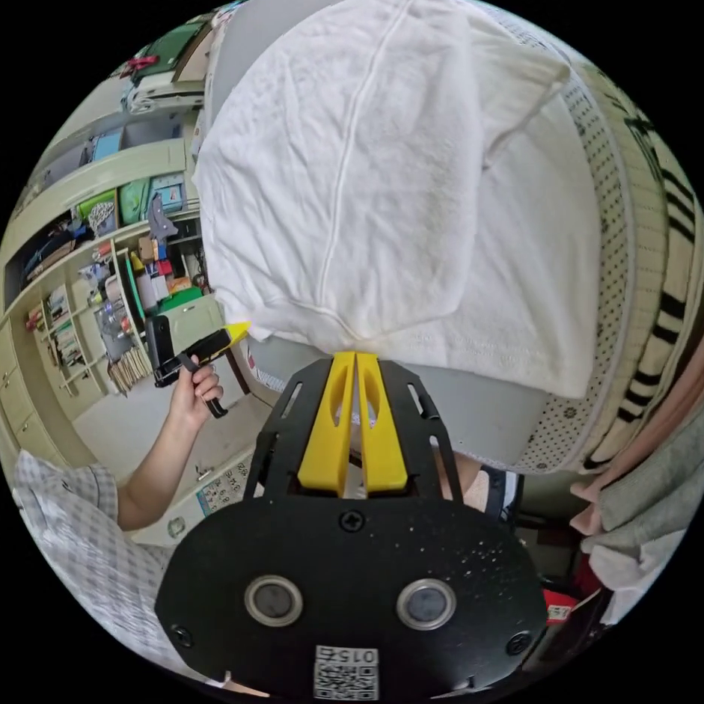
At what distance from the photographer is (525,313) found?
93 millimetres

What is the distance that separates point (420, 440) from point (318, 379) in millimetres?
53

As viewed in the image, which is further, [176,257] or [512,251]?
[176,257]

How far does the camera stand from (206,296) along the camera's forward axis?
4.618 ft

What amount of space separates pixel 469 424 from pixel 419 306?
0.100 meters

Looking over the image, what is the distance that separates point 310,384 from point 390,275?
82 mm

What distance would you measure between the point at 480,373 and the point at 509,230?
88mm

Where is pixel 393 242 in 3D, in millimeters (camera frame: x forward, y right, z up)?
(116, 24, 65)

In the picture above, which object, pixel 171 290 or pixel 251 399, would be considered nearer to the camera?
pixel 171 290

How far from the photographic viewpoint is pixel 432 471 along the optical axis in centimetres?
5.8

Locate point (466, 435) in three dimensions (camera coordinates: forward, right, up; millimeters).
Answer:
(149, 93, -67)

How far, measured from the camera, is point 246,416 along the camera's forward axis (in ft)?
6.330

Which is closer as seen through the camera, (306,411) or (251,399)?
(306,411)

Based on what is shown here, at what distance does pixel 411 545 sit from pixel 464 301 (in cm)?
12.0

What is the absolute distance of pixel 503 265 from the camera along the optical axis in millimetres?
91

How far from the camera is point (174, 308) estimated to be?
4.050ft

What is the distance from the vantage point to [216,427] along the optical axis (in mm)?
1807

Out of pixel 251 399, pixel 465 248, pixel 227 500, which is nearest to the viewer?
pixel 465 248

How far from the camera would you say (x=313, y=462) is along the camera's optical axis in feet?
0.208

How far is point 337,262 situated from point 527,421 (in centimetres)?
17.5

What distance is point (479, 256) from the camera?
0.097 m

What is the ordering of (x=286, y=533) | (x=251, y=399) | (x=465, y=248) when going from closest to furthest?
1. (x=286, y=533)
2. (x=465, y=248)
3. (x=251, y=399)

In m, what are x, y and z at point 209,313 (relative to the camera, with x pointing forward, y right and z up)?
(1.436, -1.121, 0.307)
